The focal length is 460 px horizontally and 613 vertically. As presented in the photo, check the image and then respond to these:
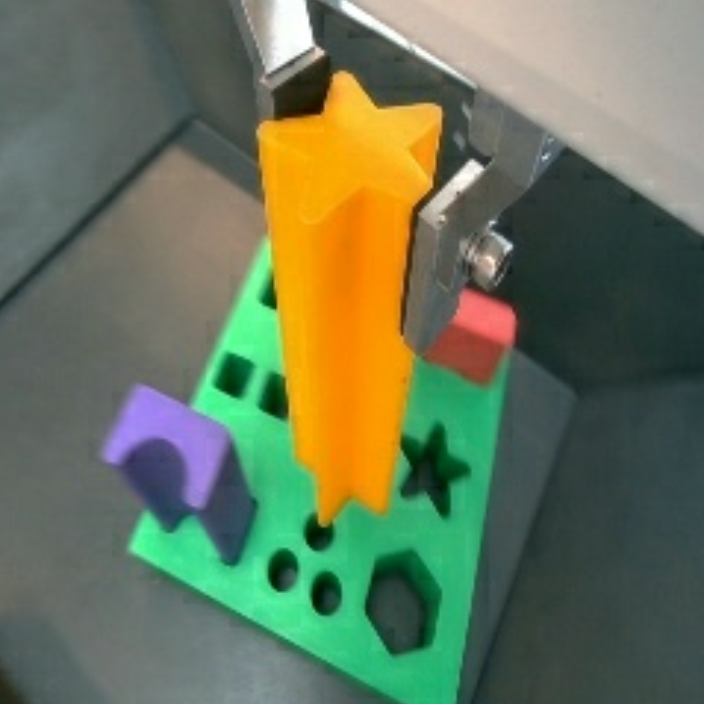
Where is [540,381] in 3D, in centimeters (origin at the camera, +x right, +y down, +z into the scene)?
(17.8, 2.1, 43.9)

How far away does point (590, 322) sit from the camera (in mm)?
394

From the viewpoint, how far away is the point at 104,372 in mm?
416

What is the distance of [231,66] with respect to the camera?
489mm

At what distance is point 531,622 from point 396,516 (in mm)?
114

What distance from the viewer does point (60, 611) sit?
33.9cm

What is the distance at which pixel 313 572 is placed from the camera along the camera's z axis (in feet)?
1.03

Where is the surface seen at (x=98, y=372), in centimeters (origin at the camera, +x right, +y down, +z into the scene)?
(-23.4, 1.4, 41.6)

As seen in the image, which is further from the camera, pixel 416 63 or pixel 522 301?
pixel 522 301

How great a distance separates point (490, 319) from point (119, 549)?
1.042 feet

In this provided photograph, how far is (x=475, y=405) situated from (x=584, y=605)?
127 millimetres

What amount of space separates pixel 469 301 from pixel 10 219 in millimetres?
441

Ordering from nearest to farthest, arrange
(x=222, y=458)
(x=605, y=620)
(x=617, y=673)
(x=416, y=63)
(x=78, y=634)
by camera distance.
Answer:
1. (x=222, y=458)
2. (x=617, y=673)
3. (x=605, y=620)
4. (x=78, y=634)
5. (x=416, y=63)

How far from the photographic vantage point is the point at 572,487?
38.1 centimetres

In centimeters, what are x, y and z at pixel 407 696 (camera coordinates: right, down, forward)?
(3.5, 16.3, 29.0)

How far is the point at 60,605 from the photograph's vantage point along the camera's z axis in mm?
341

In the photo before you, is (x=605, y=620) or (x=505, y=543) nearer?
(x=605, y=620)

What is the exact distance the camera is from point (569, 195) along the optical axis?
0.35 meters

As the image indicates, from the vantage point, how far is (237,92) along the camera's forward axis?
0.50 meters

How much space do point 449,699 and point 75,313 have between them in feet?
1.35

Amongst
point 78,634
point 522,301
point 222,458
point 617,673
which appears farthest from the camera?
point 522,301

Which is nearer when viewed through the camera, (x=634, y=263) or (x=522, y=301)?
(x=634, y=263)

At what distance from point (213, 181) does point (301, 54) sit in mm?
419
